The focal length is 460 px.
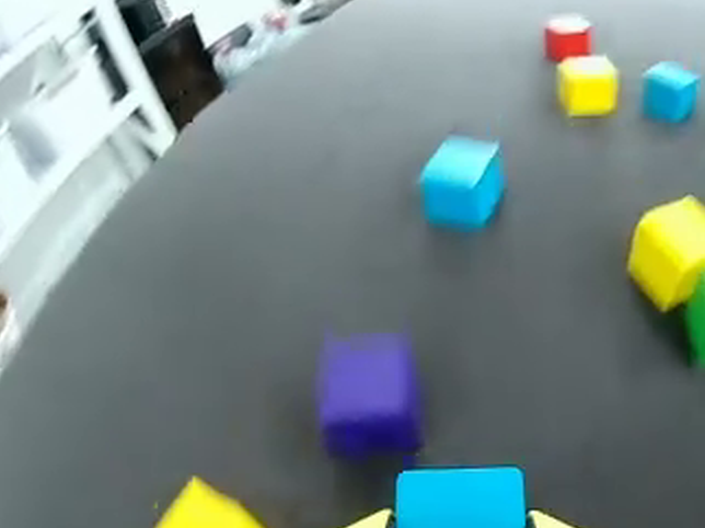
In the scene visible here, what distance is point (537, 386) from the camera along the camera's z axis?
162 mm

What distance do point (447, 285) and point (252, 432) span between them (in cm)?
11.0

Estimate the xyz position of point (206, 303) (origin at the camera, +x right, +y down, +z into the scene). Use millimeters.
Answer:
(-84, 20, 254)

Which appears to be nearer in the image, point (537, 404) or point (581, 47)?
point (537, 404)

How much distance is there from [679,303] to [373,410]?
14.1 cm

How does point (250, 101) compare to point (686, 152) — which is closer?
point (686, 152)

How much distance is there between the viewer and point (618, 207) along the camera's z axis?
212 mm

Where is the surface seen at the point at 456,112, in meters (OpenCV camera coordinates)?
(0.070, -0.111, 0.315)

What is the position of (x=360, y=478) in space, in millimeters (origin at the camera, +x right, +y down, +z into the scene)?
(0, 80, 160)

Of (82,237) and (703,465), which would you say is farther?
(82,237)

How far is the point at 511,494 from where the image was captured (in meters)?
0.094

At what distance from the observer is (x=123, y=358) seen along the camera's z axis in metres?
0.249

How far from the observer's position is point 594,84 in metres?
0.259

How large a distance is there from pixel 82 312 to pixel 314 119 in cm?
23.2

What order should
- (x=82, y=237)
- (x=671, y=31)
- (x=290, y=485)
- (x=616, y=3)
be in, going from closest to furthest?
(x=290, y=485), (x=671, y=31), (x=616, y=3), (x=82, y=237)

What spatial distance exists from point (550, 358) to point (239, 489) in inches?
5.52

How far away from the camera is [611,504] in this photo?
0.401 ft

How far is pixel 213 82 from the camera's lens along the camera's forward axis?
1.773m

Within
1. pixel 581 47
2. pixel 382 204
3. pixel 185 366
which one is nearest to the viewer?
pixel 185 366

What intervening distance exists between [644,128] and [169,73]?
1.753 m

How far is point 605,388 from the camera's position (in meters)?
0.152

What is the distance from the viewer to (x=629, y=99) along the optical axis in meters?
0.282

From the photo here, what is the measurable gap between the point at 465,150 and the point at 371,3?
1.702 feet
